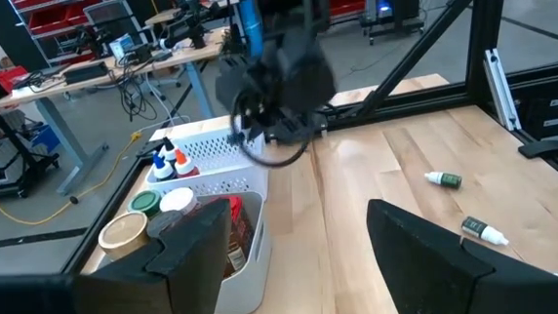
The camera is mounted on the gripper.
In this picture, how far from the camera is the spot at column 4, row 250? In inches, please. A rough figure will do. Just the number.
78
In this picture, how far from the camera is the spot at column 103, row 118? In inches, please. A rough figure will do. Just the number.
143
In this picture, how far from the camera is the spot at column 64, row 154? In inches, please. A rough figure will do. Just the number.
117
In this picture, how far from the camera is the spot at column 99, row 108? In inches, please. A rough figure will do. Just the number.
156
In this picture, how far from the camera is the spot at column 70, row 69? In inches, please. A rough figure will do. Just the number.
77
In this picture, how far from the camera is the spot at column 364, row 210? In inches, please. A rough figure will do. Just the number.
18
